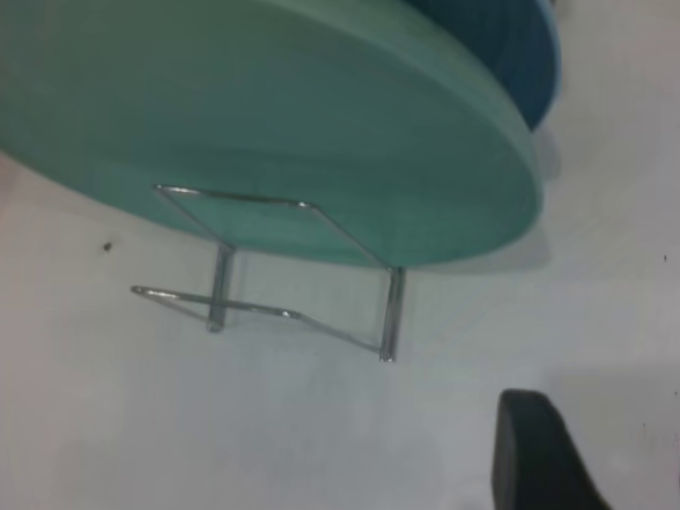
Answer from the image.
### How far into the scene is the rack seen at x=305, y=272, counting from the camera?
0.331 metres

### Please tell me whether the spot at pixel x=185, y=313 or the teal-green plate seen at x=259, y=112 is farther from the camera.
the spot at pixel x=185, y=313

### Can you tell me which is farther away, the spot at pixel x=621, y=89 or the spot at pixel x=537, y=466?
the spot at pixel x=621, y=89

